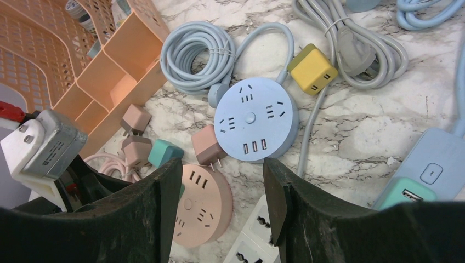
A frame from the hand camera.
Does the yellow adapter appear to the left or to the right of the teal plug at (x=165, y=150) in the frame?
Right

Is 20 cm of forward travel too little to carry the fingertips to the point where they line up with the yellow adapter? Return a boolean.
False

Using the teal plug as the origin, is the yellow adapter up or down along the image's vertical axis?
Up

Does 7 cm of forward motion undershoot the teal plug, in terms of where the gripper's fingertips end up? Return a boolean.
True

